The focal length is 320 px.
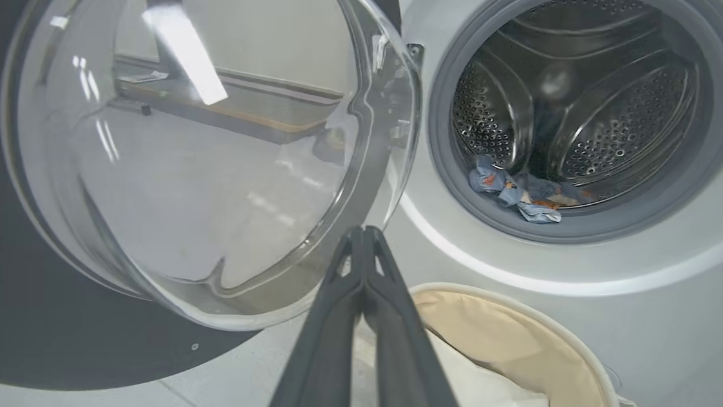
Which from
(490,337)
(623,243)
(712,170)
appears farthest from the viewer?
(490,337)

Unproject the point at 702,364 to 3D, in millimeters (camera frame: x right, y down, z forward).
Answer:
(478, 227, 404)

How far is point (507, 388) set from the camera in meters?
0.512

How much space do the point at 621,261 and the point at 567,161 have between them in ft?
1.124

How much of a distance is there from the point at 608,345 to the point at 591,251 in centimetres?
16.0

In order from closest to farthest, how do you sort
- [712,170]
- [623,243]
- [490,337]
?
[712,170], [623,243], [490,337]

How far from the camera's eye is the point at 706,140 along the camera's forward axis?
1.017 feet

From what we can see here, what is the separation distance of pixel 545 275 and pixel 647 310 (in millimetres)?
133

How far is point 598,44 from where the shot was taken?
0.576 meters

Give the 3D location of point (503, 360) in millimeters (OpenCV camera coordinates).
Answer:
(239, 268, 528)

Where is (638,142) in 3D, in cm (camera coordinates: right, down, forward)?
(55.8, -12.2, 60.4)

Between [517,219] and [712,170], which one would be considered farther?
[517,219]

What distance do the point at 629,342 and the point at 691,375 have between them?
0.098 meters

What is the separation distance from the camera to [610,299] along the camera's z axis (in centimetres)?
42.7

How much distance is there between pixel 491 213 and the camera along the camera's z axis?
487 millimetres

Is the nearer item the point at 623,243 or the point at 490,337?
the point at 623,243

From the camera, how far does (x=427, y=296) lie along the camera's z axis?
525 millimetres

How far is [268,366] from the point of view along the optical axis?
61.0cm

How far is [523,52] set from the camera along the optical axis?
0.649 meters

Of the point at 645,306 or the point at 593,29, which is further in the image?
the point at 593,29

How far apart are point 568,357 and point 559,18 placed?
0.610 meters

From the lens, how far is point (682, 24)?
10.96 inches

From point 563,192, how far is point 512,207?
17.8 cm
